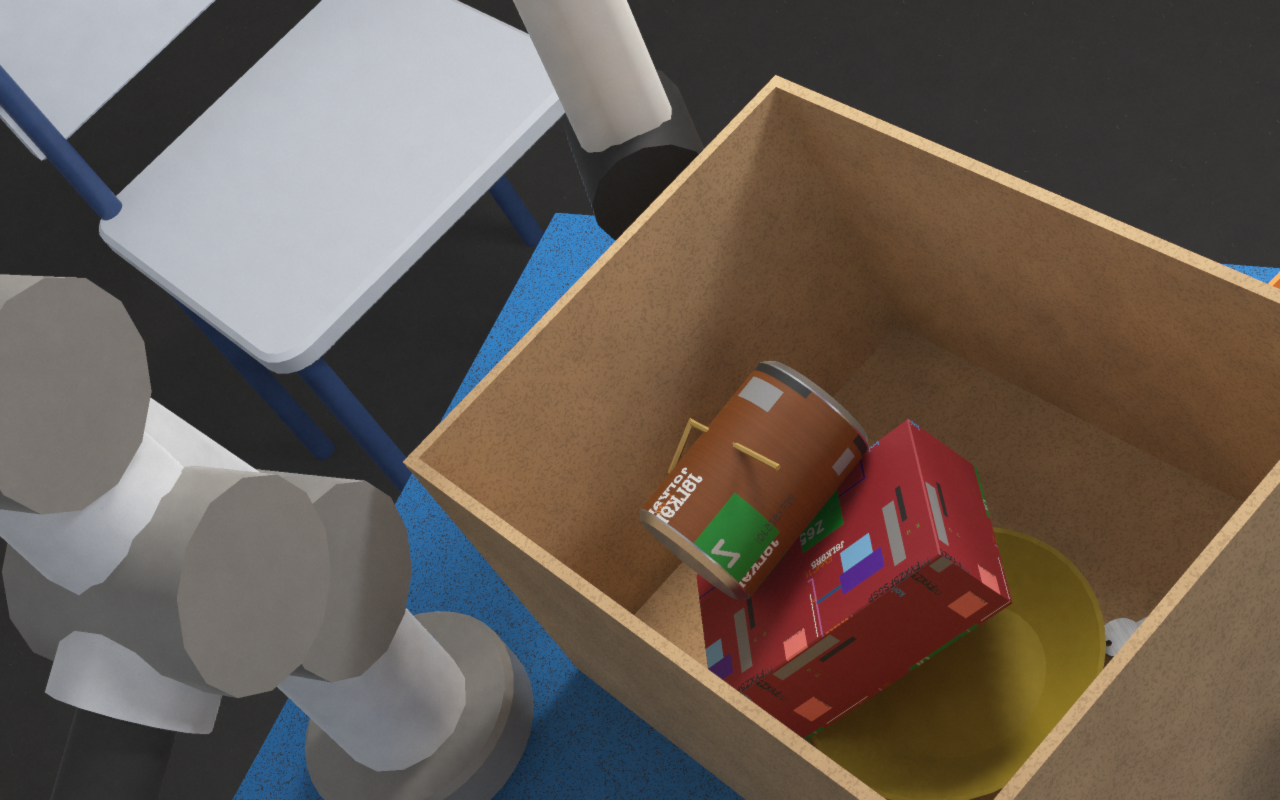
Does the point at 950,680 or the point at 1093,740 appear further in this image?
the point at 950,680

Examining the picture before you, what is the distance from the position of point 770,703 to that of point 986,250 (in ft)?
0.880

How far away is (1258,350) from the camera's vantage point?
1.001m

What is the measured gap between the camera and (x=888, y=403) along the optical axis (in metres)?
1.296

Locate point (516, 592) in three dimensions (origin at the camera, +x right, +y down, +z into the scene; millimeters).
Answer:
(-70, 109, 1201)

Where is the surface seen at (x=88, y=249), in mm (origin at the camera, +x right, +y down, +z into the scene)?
(-805, -220, 3101)

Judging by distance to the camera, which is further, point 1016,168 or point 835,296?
point 1016,168

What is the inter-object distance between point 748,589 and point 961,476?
0.425 ft

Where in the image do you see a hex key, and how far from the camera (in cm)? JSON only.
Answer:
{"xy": [735, 446], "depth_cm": 109.6}

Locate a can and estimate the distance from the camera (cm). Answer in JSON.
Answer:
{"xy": [747, 497], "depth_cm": 108.9}

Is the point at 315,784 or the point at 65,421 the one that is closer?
the point at 65,421

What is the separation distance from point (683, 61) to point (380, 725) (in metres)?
1.729

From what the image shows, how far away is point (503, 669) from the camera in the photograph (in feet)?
4.107

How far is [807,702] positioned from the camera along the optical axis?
1.119 m

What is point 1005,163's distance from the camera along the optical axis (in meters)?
2.452

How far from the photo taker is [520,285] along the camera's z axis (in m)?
1.502

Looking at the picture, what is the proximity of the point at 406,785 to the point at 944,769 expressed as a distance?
0.317 m

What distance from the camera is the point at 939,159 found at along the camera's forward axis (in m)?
1.095

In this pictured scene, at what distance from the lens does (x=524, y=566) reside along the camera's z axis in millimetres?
1088
